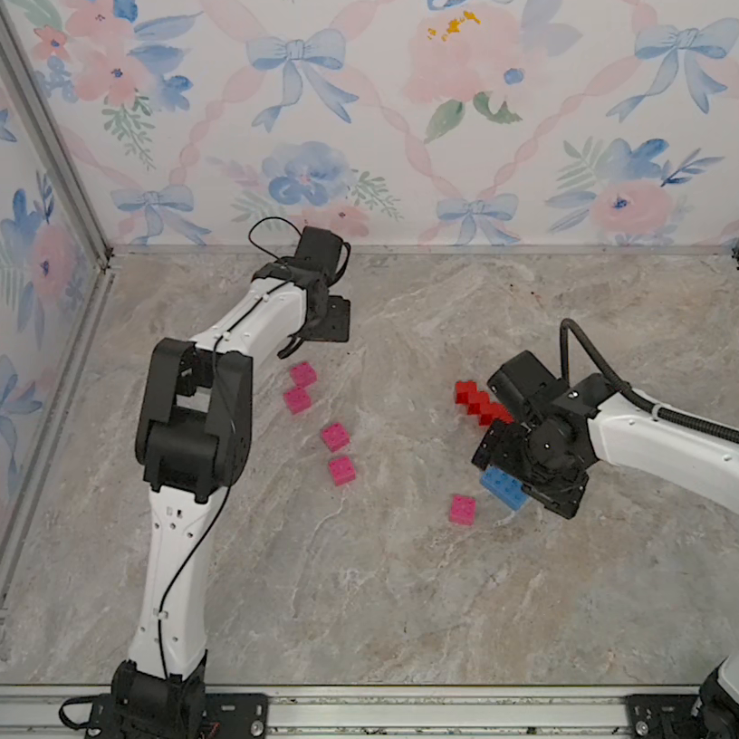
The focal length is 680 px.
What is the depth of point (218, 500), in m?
0.608
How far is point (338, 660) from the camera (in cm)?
80.9
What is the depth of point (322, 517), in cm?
92.0
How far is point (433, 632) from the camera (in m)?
0.828
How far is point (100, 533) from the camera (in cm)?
90.4
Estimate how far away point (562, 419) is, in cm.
66.3
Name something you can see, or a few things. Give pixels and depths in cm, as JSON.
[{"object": "aluminium corner post", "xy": [88, 218], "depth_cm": 118.3}]
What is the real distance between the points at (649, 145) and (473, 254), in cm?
34.5
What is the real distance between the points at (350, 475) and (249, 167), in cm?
53.7
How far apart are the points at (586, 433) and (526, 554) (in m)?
0.316
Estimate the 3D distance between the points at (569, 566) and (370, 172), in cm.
68.3
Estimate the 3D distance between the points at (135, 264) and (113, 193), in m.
0.130
